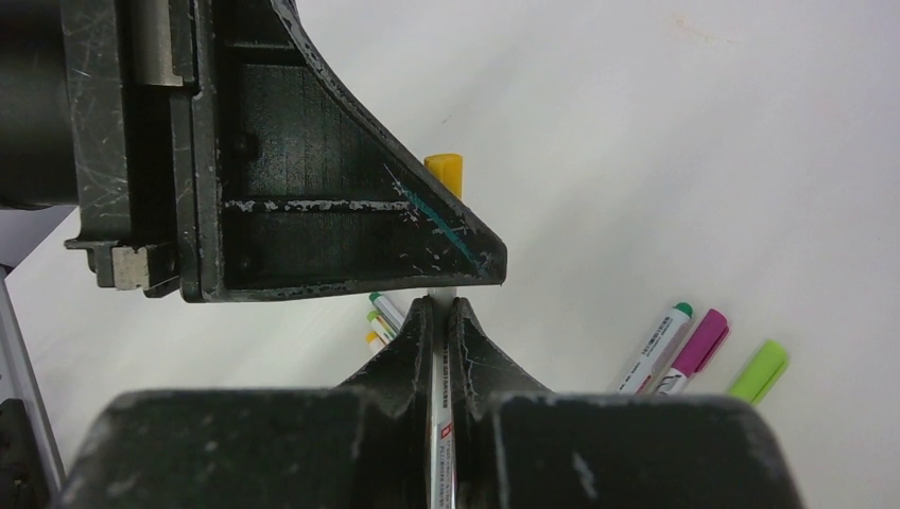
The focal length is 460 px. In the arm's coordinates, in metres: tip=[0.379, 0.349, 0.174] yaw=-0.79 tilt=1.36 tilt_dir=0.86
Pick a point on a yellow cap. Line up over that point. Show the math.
Yellow cap: at (442, 163)
Spot straight below the gripper: (442, 307)
Offset right in the picture: about 0.008 m
Offset up in the picture: about 0.035 m
Picture right, in the arm's axes = (cos(yaw), sin(yaw)) = (cos(-0.79), sin(-0.79)) = (0.704, -0.710)
Picture up, in the arm's axes = (-sin(yaw), cos(yaw)) = (0.710, 0.704)
Move = offset right * picture right + offset up * picture up = 0.008 * (0.704, -0.710) + 0.035 * (0.710, 0.704) = (0.030, 0.019) m
Goal = tip + move = (0.379, 0.349) + (0.030, 0.019) = (0.409, 0.368) m
Length of the move = sqrt(0.030^2 + 0.019^2) = 0.036 m
Lined up before the move (within 0.02 m)? 0.036 >= 0.02, so no
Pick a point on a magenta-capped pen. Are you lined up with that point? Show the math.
Magenta-capped pen: at (710, 333)
Spot straight below the gripper: (442, 307)
Offset right in the picture: about 0.108 m
Offset up in the picture: about 0.025 m (measured parallel to the ground, though from here the point appears below the landing spot)
Picture right, in the arm's axes = (cos(yaw), sin(yaw)) = (cos(-0.79), sin(-0.79)) = (0.704, -0.710)
Picture up, in the arm's axes = (-sin(yaw), cos(yaw)) = (0.710, 0.704)
Move = offset right * picture right + offset up * picture up = 0.108 * (0.704, -0.710) + 0.025 * (0.710, 0.704) = (0.094, -0.059) m
Goal = tip + move = (0.379, 0.349) + (0.094, -0.059) = (0.473, 0.290) m
Length of the move = sqrt(0.094^2 + (-0.059)^2) = 0.111 m
Lined up (within 0.02 m)? 0.111 >= 0.02, so no
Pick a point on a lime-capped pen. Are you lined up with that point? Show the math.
Lime-capped pen: at (763, 370)
Spot straight below the gripper: (442, 307)
Offset right in the picture: about 0.128 m
Offset up in the picture: about 0.003 m
Picture right, in the arm's axes = (cos(yaw), sin(yaw)) = (cos(-0.79), sin(-0.79)) = (0.704, -0.710)
Picture up, in the arm's axes = (-sin(yaw), cos(yaw)) = (0.710, 0.704)
Move = offset right * picture right + offset up * picture up = 0.128 * (0.704, -0.710) + 0.003 * (0.710, 0.704) = (0.092, -0.089) m
Goal = tip + move = (0.379, 0.349) + (0.092, -0.089) = (0.471, 0.260) m
Length of the move = sqrt(0.092^2 + (-0.089)^2) = 0.128 m
Lined up (within 0.02 m)? 0.128 >= 0.02, so no
